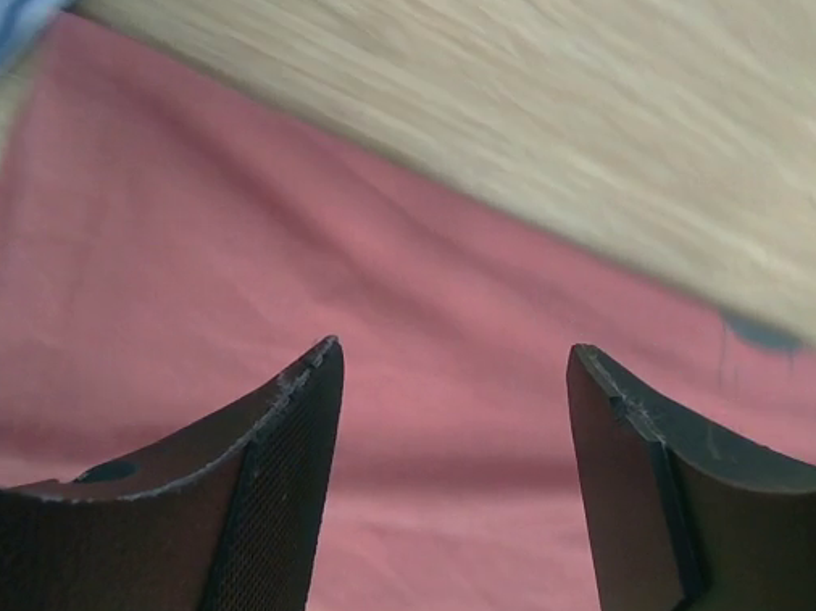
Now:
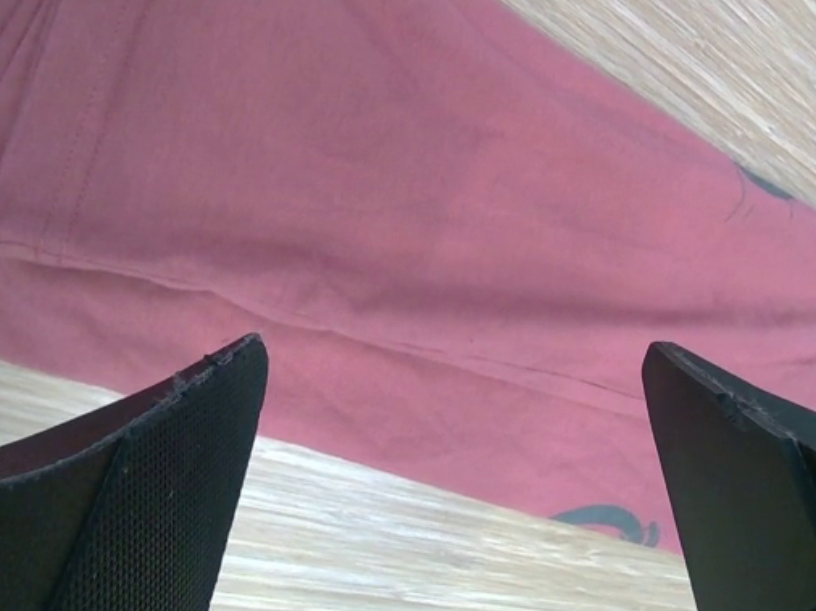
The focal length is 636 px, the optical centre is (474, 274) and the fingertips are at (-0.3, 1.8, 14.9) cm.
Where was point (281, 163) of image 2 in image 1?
[229, 356]
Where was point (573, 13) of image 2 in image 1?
[523, 173]
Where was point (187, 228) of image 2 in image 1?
[145, 421]
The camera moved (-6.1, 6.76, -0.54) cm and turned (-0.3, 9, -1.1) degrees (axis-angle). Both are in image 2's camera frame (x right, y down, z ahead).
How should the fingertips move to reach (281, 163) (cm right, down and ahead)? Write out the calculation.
Same point in image 1: (229, 356)
Lens distortion: small
Without the rotation = (229, 356) rotated by (0.3, -9, 1.1) degrees = (104, 353)
Parallax in y = 353 - 163 = 190 px
Pixels from centre = 353 - 274 = 79 px
Depth = (focal length · move down - pixels from centre · move ahead) / parallax = (636 · 6.76 - 79 · (-0.54)) / 190 = (4299.36 - (-42.66)) / 190 = 4342.02 / 190 = 22.9 cm
Right of the camera = (x - centre x) · depth / focal length = (281 - 474) · 22.9 / 636 = -6.9 cm
Down from the camera = (y - centre y) · depth / focal length = (163 - 274) · 22.9 / 636 = -4.0 cm
Offset = (right, down, depth) - fingertips = (-6.9, -4.0, 22.9) - (-0.3, 1.8, 14.9) = (-6.6, -5.8, 8.0) cm
Between the fingers? no
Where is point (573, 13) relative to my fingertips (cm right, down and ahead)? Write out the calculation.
Same point in image 1: (523, 173)
Lens distortion: small
Without the rotation = (523, 173) rotated by (0.3, -9, 1.1) degrees = (425, 170)
Parallax in y = 170 - 13 = 157 px
Pixels from centre = 170 - 274 = -104 px
Depth = (focal length · move down - pixels from centre · move ahead) / parallax = (636 · 6.76 - (-104) · (-0.54)) / 157 = (4299.36 - 56.16) / 157 = 4243.2 / 157 = 27.0 cm
Right of the camera = (x - centre x) · depth / focal length = (573 - 474) · 27.0 / 636 = 4.2 cm
Down from the camera = (y - centre y) · depth / focal length = (13 - 274) · 27.0 / 636 = -11.1 cm
Offset = (right, down, depth) - fingertips = (4.2, -11.1, 27.0) - (-0.3, 1.8, 14.9) = (4.5, -12.9, 12.1) cm
Between the fingers? no
